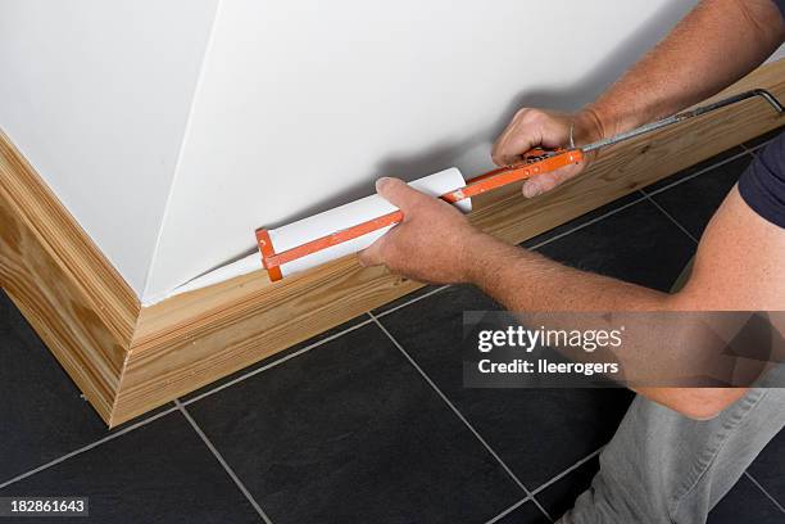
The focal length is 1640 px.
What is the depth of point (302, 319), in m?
1.77
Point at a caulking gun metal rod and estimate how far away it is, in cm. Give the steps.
Position in the image: (685, 117)
Endpoints: (580, 148), (770, 94)
Size in pixels = √((770 - 580)² + (148 - 94)²) = 198 px
Physical size ≈ 19.5 cm
Distance = focal length × physical size / size in pixels = 1640 × 19.5 / 198 = 161.5 cm
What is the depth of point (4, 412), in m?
1.66
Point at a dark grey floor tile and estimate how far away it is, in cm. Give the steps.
Position in the image: (506, 412)
Endpoints: (393, 312), (588, 454)
Size in pixels = √((588 - 393)² + (454 - 312)²) = 241 px
Physical size ≈ 26.8 cm
Distance = focal length × physical size / size in pixels = 1640 × 26.8 / 241 = 182.4 cm
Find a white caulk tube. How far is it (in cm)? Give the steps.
Position in the image: (325, 229)
Endpoints: (145, 303), (463, 180)
Size in pixels = √((463 - 145)² + (303 - 180)²) = 341 px
Physical size ≈ 32.7 cm
Distance = focal length × physical size / size in pixels = 1640 × 32.7 / 341 = 157.3 cm
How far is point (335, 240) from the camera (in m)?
1.55
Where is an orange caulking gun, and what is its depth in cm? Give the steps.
Position in the image: (491, 181)
Endpoints: (264, 258), (768, 93)
Size in pixels = √((768 - 264)² + (258 - 93)²) = 530 px
Physical size ≈ 50.7 cm
Distance = focal length × physical size / size in pixels = 1640 × 50.7 / 530 = 156.9 cm
